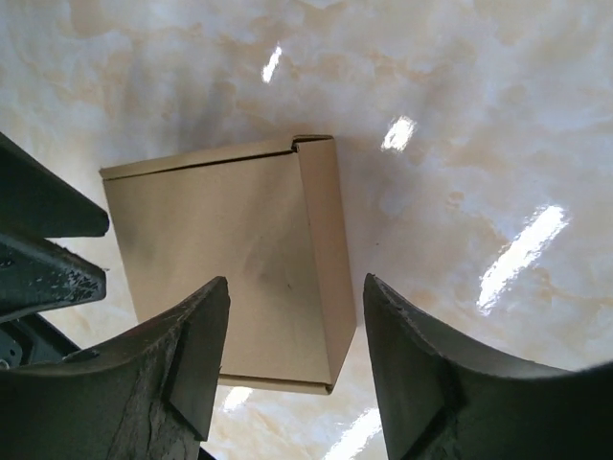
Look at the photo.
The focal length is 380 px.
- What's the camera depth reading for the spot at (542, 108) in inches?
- Roughly 6.4 inches.
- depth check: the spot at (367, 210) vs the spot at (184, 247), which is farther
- It's the spot at (367, 210).
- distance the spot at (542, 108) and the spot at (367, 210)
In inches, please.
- roughly 3.6 inches
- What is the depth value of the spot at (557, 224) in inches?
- The depth is 6.8 inches.
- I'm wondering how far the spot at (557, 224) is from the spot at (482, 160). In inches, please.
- Around 1.8 inches, point to point.
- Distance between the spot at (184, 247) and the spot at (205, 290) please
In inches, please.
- Around 2.2 inches, point to point.
